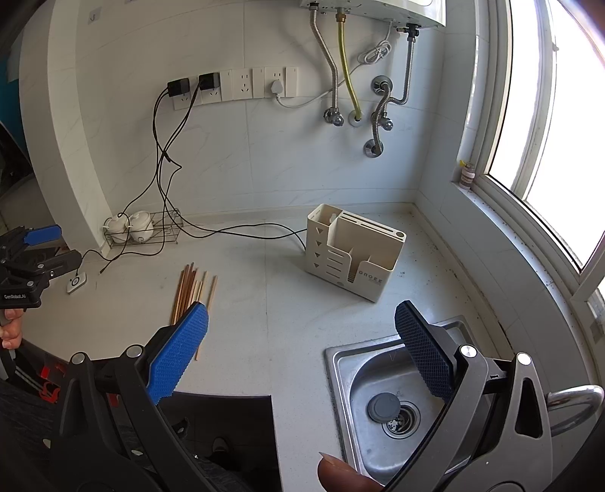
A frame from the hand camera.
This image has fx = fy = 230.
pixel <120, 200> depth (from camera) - 65 cm
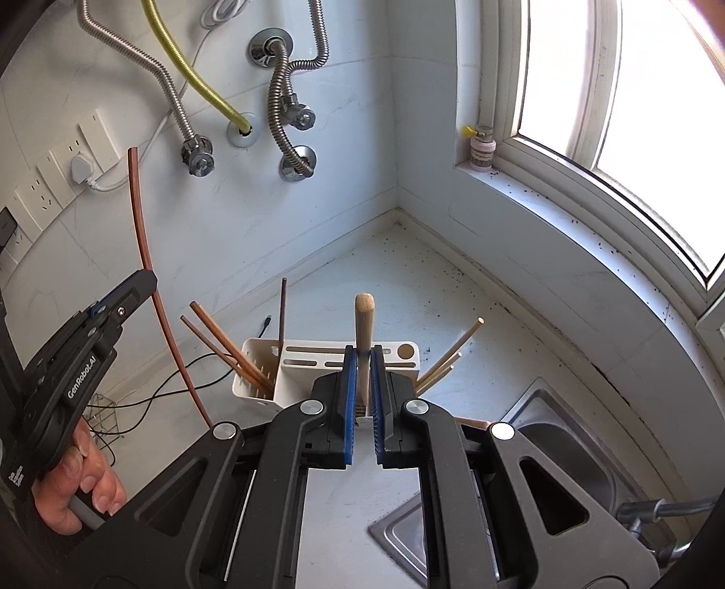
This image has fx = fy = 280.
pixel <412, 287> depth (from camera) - 55 cm
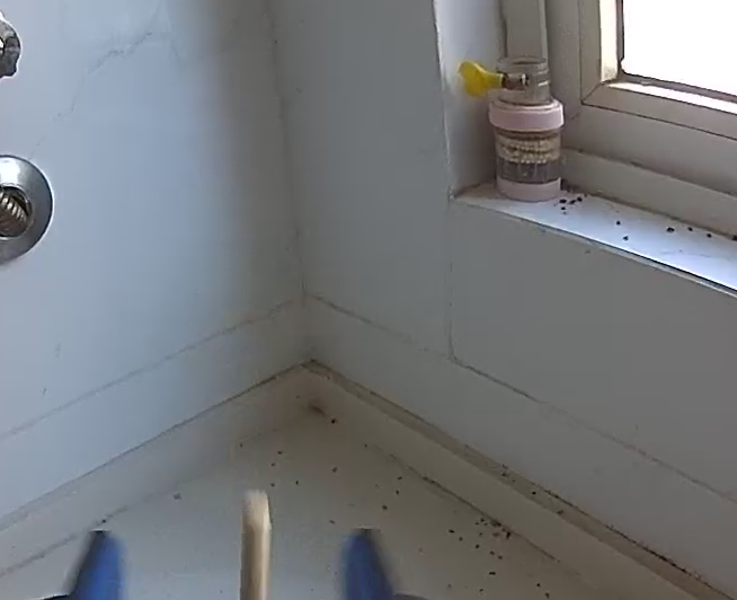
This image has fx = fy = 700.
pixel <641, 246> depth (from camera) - 34 cm
